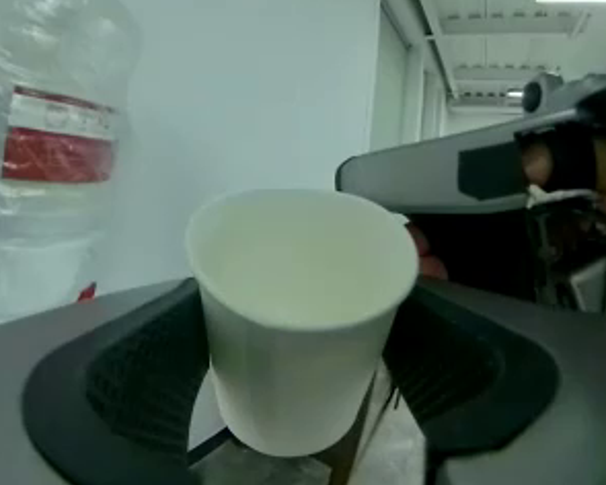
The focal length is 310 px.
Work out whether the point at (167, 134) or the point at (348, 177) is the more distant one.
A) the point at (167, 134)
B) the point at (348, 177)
A)
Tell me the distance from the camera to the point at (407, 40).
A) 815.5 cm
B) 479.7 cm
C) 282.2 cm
C)
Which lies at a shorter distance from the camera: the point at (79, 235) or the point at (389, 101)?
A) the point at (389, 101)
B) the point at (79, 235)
B)
